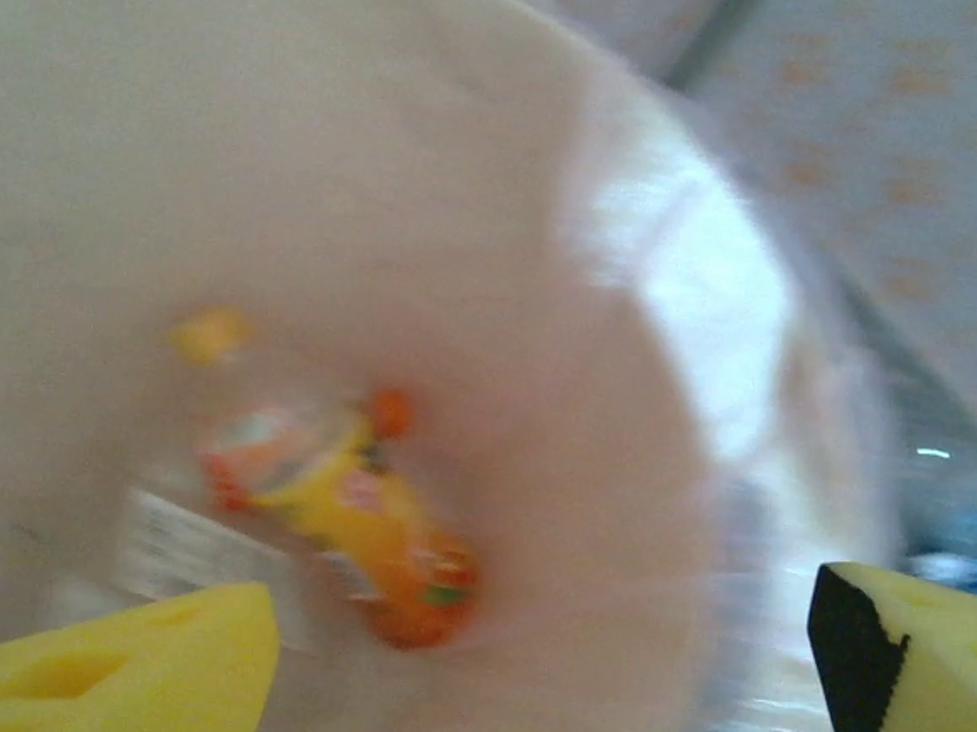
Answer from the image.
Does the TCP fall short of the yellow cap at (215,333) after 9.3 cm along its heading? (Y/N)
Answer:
Y.
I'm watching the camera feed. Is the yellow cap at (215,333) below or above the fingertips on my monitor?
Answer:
Above.
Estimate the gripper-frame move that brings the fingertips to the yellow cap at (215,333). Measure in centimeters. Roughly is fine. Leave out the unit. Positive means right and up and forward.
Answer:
[-14, -5, 20]
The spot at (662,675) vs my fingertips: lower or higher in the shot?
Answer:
Lower.
